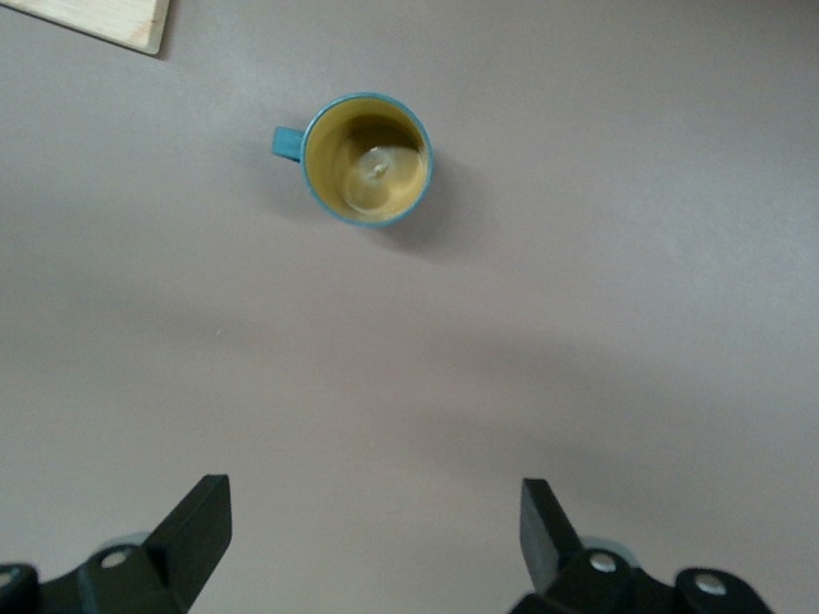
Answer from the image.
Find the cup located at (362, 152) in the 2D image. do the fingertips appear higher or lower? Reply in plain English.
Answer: The fingertips are lower in the 2D image.
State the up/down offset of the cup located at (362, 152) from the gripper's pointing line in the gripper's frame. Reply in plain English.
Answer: Viewed through the wrist-mounted camera, the cup located at (362, 152) is displaced vertically from the gripper's boresight by 15.7 cm up.
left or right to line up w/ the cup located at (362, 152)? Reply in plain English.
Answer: Compared with the jaws, the cup located at (362, 152) is off to the left.
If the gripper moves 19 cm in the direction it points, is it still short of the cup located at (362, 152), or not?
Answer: yep
